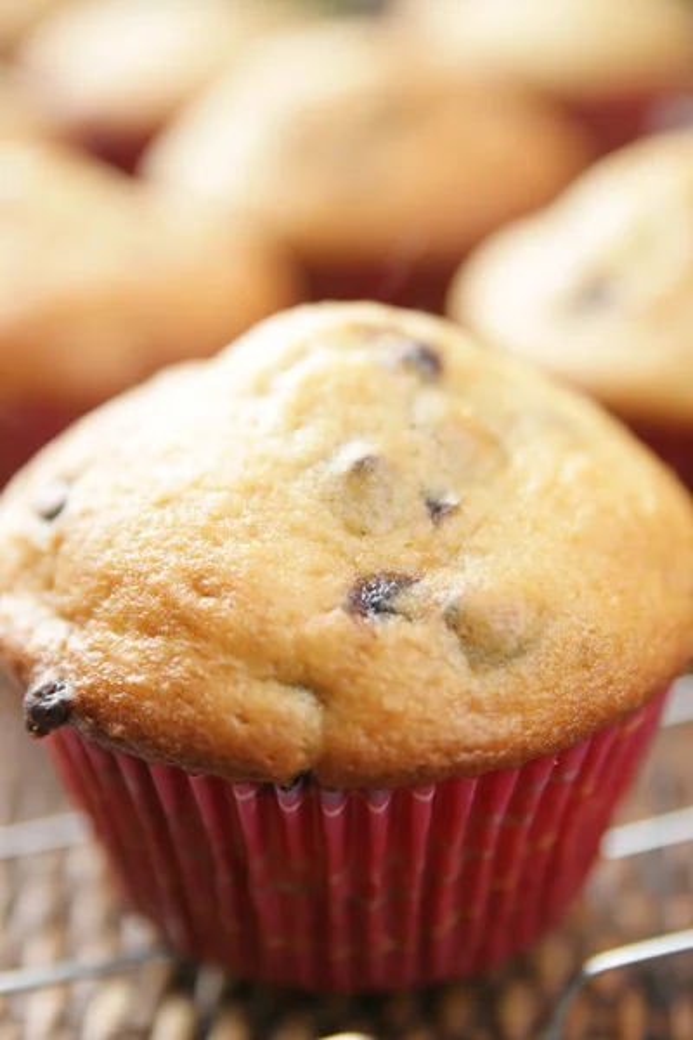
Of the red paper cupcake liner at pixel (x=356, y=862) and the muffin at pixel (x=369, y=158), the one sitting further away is the muffin.
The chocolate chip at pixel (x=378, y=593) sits 7.8 inches from the camera.
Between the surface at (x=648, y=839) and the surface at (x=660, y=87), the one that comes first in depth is the surface at (x=648, y=839).
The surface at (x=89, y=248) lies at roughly 11.9 inches from the camera.
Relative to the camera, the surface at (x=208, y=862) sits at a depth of 8.4 inches.
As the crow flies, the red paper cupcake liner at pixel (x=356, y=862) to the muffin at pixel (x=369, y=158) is 7.0 inches.
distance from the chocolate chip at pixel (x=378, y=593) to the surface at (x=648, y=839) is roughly 3.0 inches
